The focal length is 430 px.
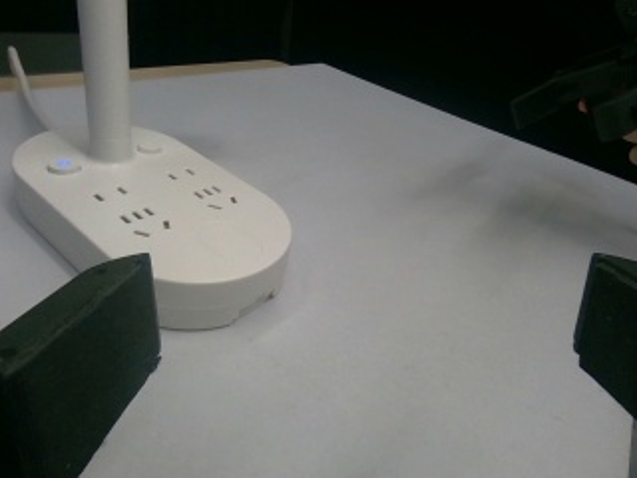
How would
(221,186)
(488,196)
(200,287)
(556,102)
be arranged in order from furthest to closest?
(488,196), (556,102), (221,186), (200,287)

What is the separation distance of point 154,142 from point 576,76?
0.32m

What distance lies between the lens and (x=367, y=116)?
518 millimetres

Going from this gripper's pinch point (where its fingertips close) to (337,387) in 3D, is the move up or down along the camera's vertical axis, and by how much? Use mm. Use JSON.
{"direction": "down", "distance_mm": 59}

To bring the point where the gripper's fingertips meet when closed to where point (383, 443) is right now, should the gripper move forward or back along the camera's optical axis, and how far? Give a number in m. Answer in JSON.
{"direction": "forward", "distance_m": 0.062}

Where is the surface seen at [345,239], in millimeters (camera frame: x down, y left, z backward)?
(1, -18, -293)

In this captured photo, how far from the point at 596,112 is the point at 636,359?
0.780 ft

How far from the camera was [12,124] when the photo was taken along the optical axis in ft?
1.10

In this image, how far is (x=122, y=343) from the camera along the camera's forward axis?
71mm

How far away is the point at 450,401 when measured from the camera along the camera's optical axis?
19.9cm

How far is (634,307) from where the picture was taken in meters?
0.08

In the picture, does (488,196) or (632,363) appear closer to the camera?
(632,363)

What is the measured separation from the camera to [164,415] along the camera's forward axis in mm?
167

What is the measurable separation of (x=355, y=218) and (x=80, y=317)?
267mm

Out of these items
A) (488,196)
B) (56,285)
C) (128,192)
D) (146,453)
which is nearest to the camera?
(146,453)

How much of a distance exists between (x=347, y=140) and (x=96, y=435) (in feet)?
1.33

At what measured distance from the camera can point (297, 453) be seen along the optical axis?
0.541 ft

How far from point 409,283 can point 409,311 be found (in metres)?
0.03

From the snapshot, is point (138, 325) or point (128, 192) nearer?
point (138, 325)

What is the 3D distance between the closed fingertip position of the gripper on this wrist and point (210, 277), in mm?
99

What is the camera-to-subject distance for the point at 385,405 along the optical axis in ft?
0.63

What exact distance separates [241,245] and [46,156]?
0.13m

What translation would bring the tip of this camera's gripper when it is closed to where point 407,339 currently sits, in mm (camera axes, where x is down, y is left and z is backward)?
(45, -35, -113)

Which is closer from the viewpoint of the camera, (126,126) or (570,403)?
(570,403)

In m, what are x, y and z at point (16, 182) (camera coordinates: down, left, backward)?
(-0.031, 0.162, -0.234)

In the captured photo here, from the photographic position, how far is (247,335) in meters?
0.21

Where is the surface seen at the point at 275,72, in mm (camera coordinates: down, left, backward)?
(-228, 58, -593)
